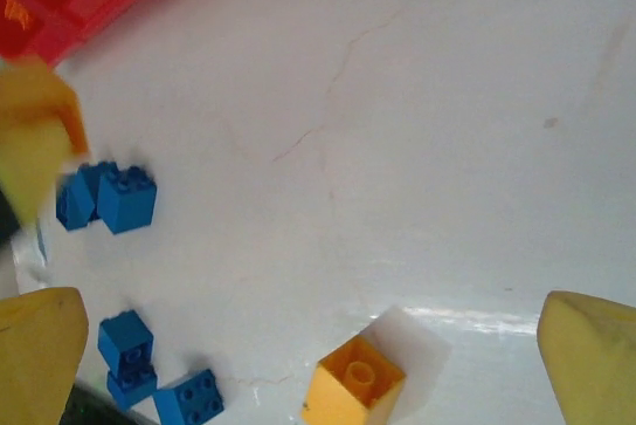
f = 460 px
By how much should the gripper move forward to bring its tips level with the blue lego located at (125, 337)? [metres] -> 0.205
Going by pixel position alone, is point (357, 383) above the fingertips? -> Nope
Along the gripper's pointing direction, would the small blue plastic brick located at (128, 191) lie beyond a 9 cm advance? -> Yep
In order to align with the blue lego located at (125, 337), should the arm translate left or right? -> left
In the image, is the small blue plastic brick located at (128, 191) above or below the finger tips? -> Above
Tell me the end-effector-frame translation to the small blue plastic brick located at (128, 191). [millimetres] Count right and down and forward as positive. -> [-137, 112, 222]
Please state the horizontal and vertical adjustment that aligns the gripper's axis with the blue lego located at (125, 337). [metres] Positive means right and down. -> [-0.158, 0.248]
